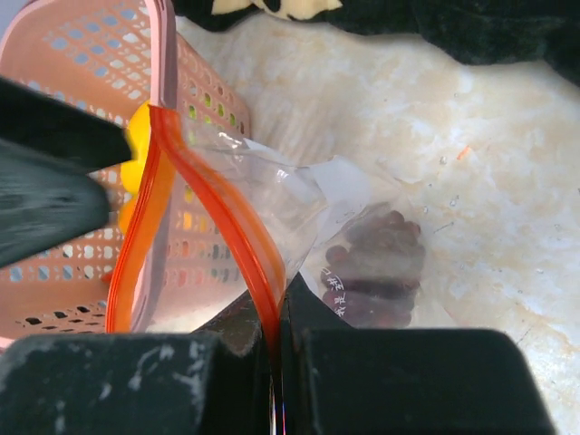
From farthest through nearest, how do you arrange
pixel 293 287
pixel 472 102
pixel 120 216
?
pixel 120 216
pixel 472 102
pixel 293 287

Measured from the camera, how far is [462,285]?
0.303 metres

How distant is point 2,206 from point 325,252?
11.24 inches

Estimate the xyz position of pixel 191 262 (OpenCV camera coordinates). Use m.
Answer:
(-0.079, 0.033, 0.285)

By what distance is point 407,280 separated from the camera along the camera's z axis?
31.5 cm

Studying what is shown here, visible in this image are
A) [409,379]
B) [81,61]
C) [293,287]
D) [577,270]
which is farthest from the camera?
[81,61]

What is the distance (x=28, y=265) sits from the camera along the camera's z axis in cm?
33.6

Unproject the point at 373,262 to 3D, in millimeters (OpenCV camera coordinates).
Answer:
(76, 38, 322)

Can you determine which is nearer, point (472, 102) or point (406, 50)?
point (472, 102)

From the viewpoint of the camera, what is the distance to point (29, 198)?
0.236ft

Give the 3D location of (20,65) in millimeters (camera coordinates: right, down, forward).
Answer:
(-248, -143, 324)

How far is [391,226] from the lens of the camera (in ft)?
1.066

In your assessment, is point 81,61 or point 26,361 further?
point 81,61

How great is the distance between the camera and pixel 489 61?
0.896 ft

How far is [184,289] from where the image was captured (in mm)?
280

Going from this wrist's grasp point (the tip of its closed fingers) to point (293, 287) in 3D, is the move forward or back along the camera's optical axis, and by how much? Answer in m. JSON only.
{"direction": "back", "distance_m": 0.037}

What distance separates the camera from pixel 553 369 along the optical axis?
0.891 feet

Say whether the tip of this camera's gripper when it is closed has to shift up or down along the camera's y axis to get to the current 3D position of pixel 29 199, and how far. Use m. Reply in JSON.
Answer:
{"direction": "up", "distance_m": 0.024}

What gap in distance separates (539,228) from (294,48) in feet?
0.988

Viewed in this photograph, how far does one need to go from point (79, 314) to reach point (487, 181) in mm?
395

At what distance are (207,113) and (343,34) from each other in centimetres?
17.6

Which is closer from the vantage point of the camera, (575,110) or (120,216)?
(575,110)

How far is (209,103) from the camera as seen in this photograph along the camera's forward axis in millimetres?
317

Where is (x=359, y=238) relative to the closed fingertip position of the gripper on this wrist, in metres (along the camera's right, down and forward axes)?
(0.068, -0.003, 0.181)

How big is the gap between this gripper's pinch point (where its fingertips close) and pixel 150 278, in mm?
113

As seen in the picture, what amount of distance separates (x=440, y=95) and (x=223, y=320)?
12.57 inches

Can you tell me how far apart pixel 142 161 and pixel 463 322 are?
35.1cm
